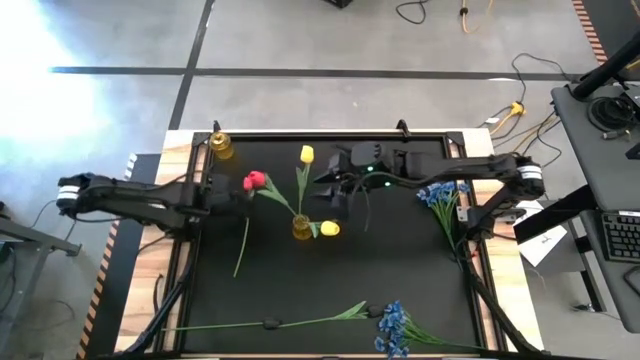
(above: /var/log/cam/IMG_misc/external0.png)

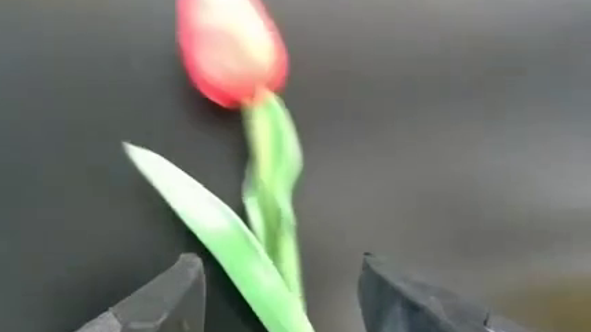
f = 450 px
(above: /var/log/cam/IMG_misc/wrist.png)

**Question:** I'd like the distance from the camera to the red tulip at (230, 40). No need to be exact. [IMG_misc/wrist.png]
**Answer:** 6 inches

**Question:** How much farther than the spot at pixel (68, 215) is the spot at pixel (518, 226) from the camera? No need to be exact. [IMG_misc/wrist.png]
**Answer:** 2 inches

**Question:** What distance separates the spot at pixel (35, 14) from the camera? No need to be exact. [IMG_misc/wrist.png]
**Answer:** 7 inches

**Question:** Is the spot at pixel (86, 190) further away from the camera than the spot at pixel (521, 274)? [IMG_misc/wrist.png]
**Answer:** No

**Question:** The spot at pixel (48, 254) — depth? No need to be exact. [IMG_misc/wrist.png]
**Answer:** 6 inches

